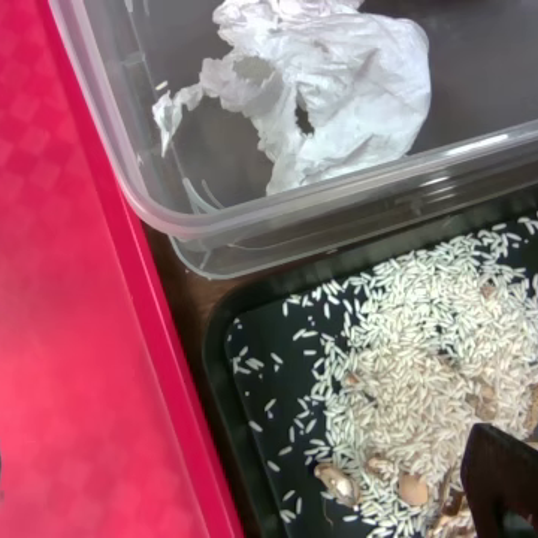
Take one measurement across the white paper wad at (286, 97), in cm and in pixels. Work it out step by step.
True size ≈ 11.6 cm
Opposite edges: (160, 97), (429, 97)
Size in the image = 429 − 160 = 269 px
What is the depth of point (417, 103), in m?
0.17
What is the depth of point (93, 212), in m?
0.23
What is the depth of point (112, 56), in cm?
23.2
